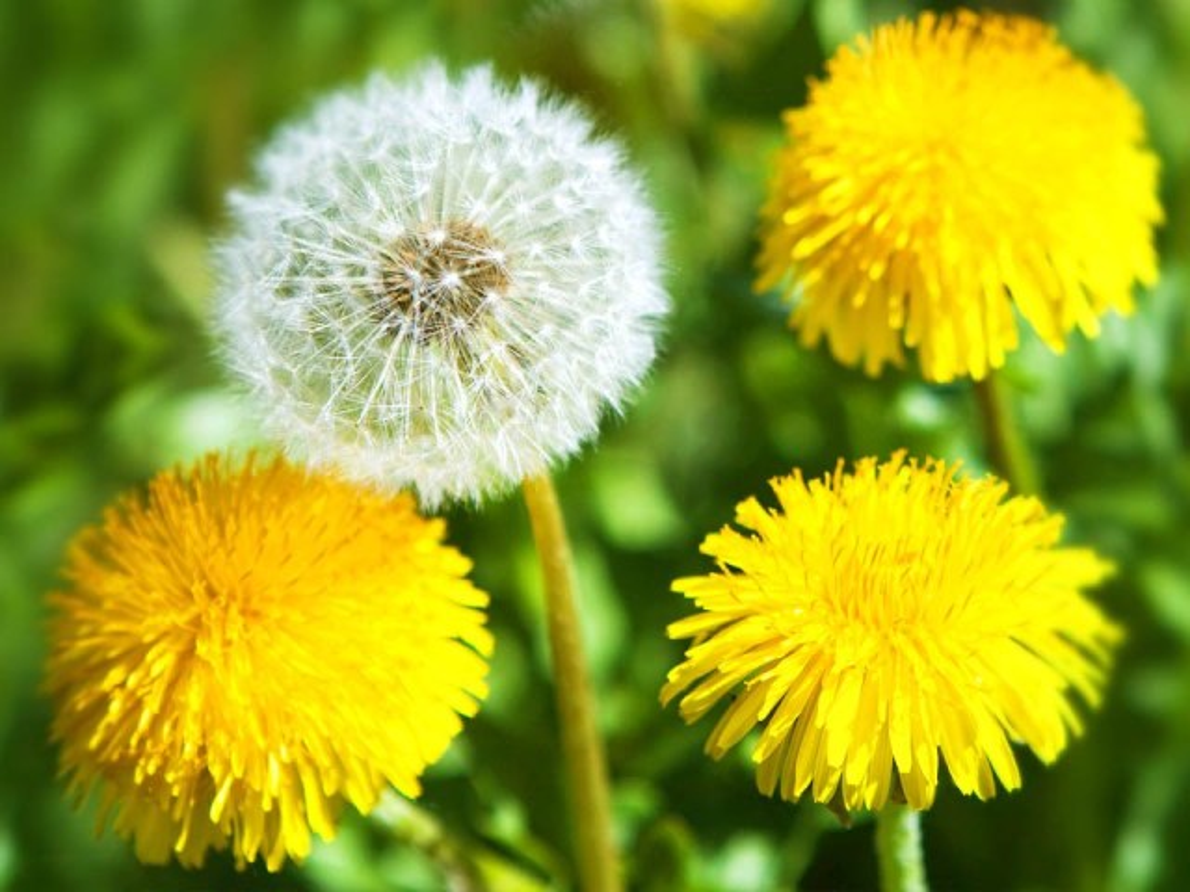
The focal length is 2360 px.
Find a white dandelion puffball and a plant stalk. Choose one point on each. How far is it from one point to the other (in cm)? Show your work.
White dandelion puffball: at (439, 285), depth ≈ 22.5 cm
Plant stalk: at (1004, 437), depth ≈ 25.8 cm
Gap across the image ≈ 6.1 cm
Depth gap = 25.8 − 22.5 = 3.3 cm
Straight-line distance = √(gap across the image² + depth gap²) = √(6.1² + 3.3²) = 6.9 cm
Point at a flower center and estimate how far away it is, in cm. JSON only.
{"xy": [441, 277], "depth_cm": 22.5}
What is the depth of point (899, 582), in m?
0.211
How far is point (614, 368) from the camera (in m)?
0.231
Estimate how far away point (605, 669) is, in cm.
29.0
